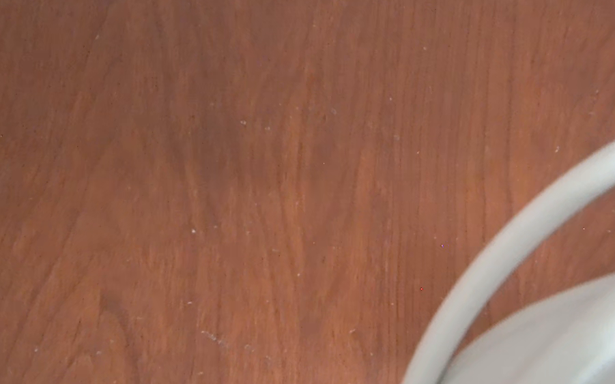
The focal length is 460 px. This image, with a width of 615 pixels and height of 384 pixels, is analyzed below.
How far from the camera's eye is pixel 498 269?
7.6 cm

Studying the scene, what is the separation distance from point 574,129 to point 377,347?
0.138 m

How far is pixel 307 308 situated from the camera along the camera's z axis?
20.8 centimetres

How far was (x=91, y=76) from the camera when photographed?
0.761 feet

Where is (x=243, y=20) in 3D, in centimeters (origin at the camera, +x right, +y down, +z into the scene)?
(-2.6, -7.2, 23.0)

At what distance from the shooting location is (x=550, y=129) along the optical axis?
0.686ft

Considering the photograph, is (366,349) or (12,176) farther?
(12,176)

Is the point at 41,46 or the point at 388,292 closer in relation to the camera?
the point at 388,292

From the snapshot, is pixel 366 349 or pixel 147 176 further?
pixel 147 176

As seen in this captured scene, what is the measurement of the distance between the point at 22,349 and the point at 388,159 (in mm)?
173

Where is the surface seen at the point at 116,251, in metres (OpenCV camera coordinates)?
(-0.079, 0.025, 0.220)

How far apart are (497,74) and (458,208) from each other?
0.213 ft

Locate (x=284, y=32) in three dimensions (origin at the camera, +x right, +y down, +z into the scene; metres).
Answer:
(-0.008, -0.068, 0.227)

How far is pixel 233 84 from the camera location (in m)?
0.226

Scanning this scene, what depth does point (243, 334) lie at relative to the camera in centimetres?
21.0

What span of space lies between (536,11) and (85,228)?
22.9cm

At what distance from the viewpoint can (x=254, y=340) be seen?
8.22 inches

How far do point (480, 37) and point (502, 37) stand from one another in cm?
1.1

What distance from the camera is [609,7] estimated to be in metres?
0.215

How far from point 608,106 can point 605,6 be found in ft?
0.158

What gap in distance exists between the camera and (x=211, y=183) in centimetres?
22.0
